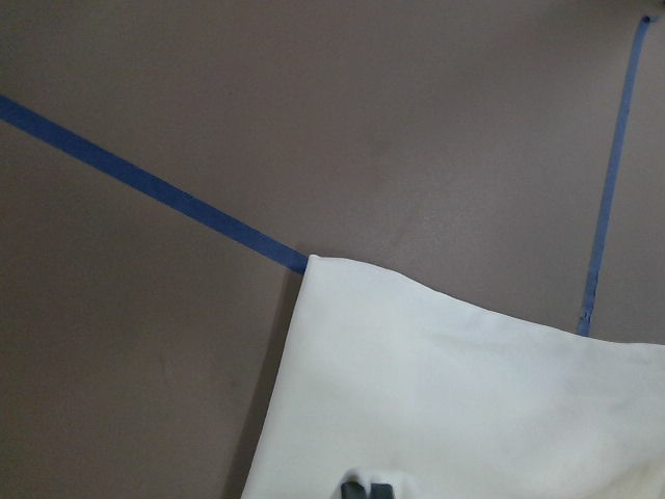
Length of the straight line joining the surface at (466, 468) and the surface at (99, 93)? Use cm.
Somewhere around 26.3 centimetres.
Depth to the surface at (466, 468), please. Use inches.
About 10.0 inches.
